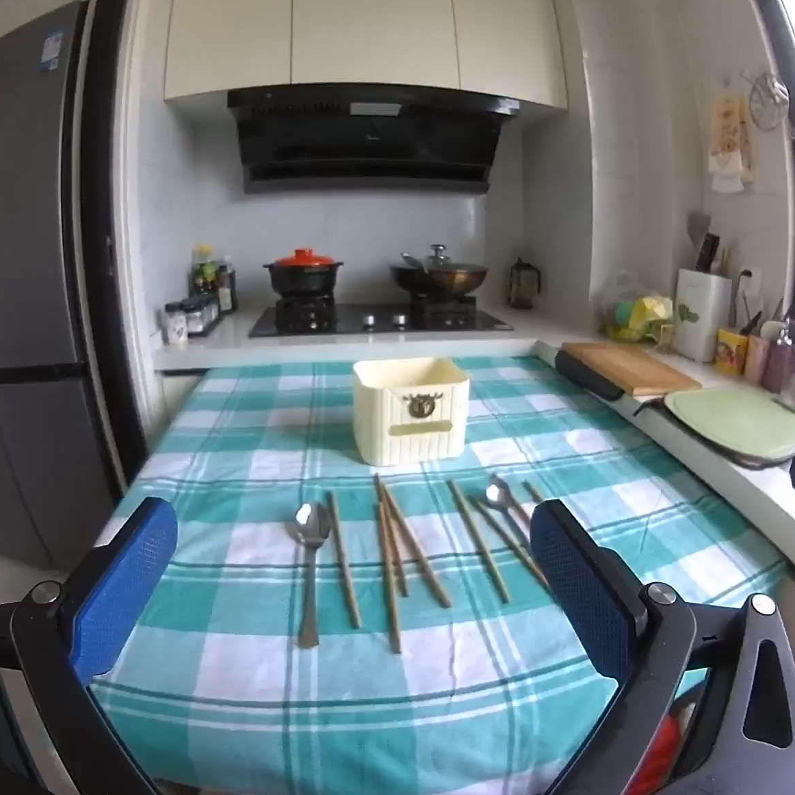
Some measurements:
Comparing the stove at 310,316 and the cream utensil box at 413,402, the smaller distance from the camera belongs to the cream utensil box.
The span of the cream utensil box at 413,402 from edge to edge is 6.8 inches.
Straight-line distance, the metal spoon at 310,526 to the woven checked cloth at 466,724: 11.3 inches.
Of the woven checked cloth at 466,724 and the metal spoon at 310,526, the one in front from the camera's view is the woven checked cloth.
